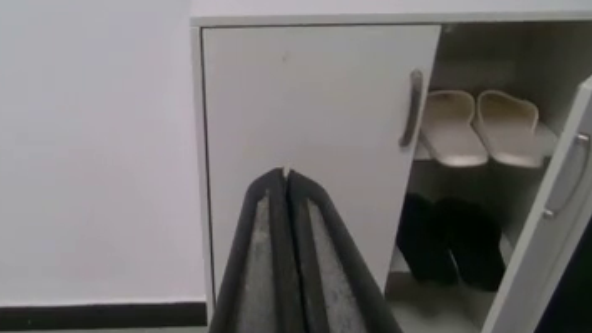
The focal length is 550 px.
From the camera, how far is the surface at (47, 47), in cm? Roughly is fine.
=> 80 cm
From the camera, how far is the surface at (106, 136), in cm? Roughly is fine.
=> 89 cm
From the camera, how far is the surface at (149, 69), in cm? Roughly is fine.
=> 84 cm
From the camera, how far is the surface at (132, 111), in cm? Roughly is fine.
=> 87 cm
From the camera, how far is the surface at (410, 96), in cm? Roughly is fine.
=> 61 cm
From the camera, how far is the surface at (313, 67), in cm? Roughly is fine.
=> 57 cm
